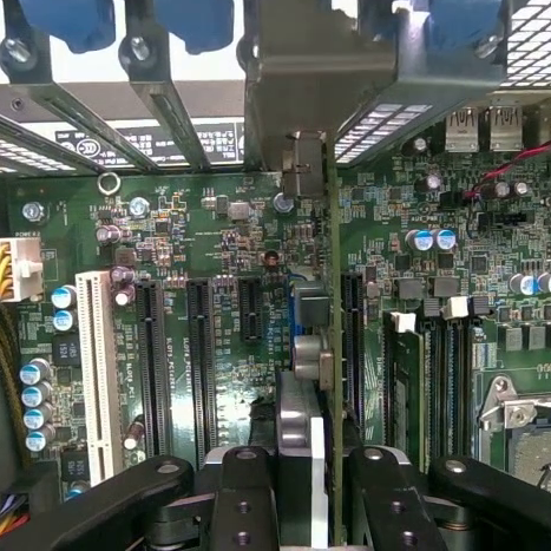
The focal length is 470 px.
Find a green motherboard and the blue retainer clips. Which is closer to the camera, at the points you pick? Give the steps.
Green motherboard: at (218, 233), depth ~ 19.1 cm
Blue retainer clips: at (65, 13), depth ~ 6.8 cm
Compare the depths: 6.8 < 19.1
Closer: blue retainer clips
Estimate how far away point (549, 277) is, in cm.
19.3
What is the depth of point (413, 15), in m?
0.079
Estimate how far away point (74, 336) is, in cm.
18.5
